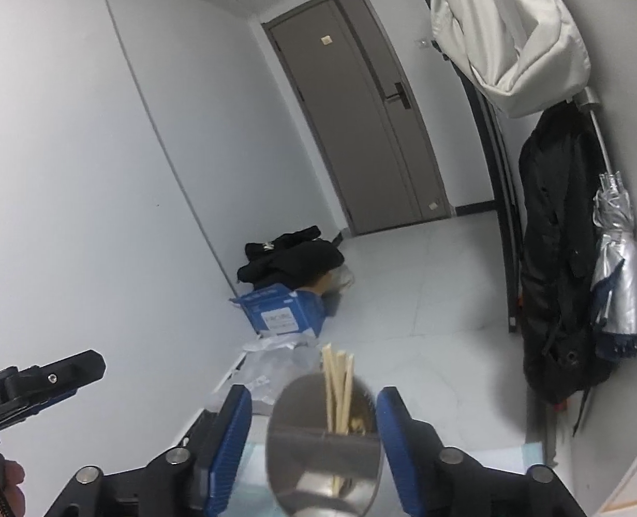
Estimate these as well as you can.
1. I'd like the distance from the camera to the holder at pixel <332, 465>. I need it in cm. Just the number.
22.0
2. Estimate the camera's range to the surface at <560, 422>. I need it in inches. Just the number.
22.3
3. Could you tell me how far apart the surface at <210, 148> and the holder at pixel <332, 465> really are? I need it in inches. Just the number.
61.2
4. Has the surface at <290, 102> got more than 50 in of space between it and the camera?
yep
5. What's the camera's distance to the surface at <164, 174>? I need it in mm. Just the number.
1188
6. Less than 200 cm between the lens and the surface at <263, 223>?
yep
